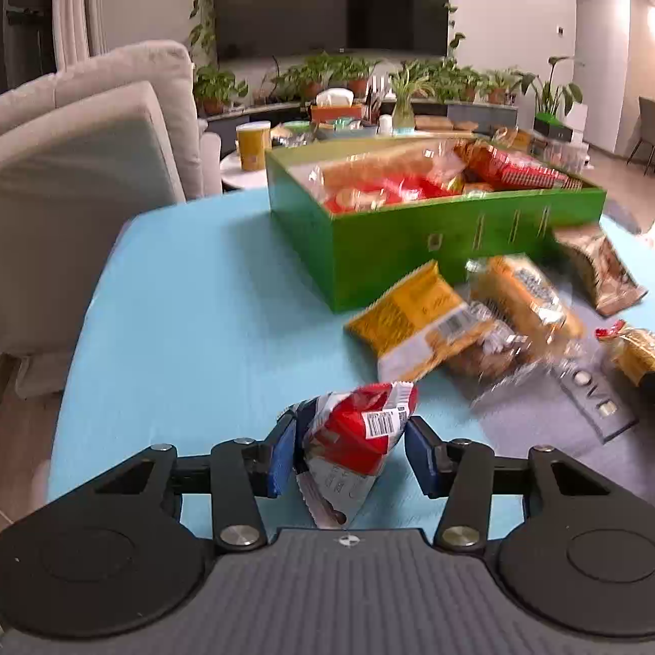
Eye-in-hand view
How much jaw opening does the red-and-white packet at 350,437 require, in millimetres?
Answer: Approximately 30 mm
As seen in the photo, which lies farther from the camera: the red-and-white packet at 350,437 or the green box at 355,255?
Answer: The green box
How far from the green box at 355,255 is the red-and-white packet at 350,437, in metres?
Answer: Approximately 0.129 m
